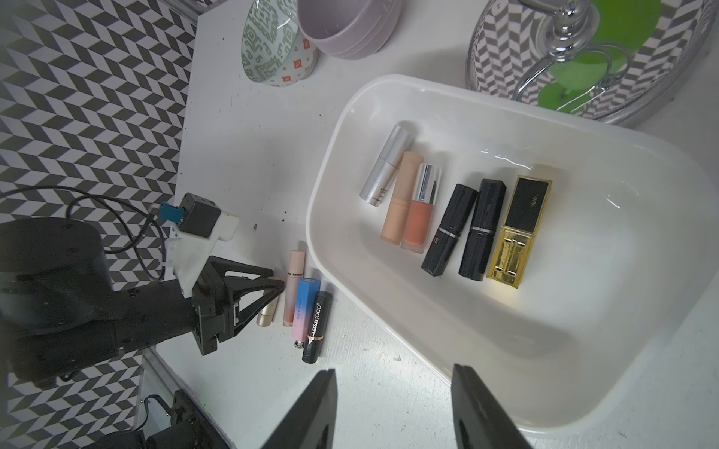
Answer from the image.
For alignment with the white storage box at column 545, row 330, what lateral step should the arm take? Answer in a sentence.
To line the gripper up with the white storage box at column 545, row 330, it needs to move 4.7 in right.
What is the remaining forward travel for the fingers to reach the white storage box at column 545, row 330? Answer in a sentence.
The remaining forward travel before the fingers are even with the white storage box at column 545, row 330 is 3.0 in.
